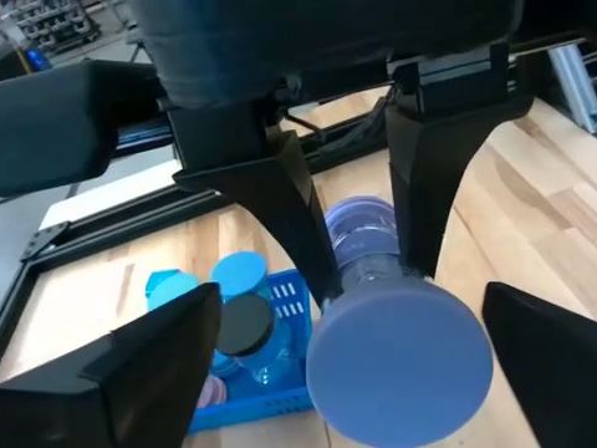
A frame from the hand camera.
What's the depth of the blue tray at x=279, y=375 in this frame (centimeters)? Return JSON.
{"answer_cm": 30.5}
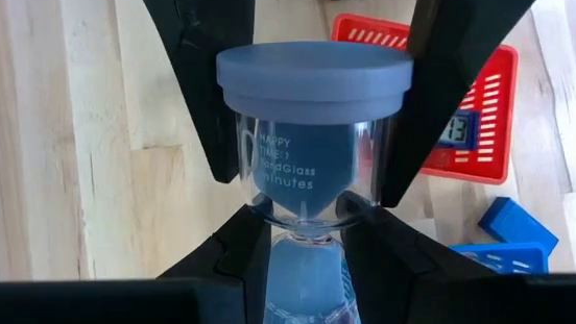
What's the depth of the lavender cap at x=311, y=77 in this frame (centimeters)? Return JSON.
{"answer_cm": 5.9}
